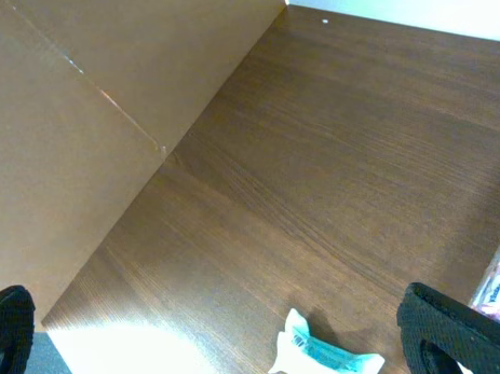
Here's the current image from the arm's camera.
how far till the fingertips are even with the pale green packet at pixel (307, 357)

8.0 inches

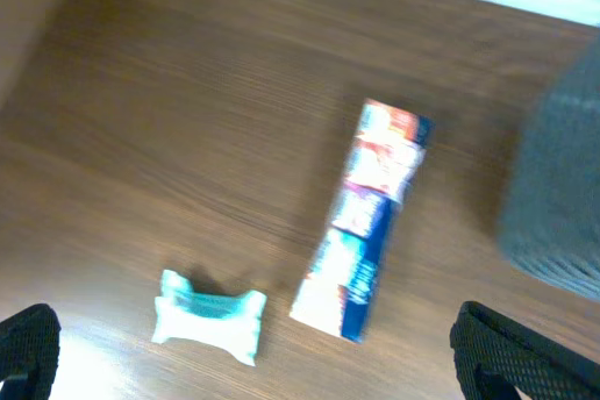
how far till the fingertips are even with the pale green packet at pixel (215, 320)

9.2 inches

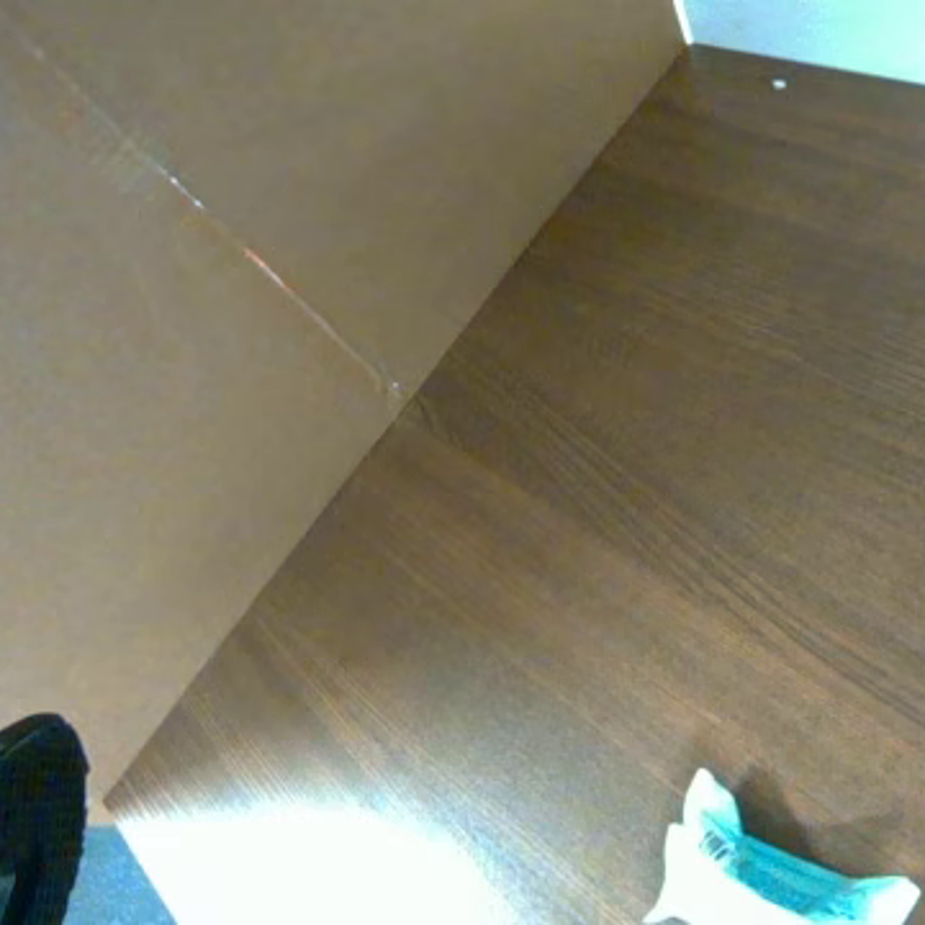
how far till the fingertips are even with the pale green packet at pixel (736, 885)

8.0 inches

